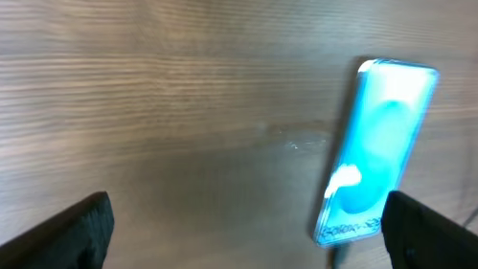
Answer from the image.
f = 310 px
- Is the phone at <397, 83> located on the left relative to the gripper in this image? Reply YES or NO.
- NO
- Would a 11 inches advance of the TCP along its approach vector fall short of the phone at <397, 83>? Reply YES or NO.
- NO
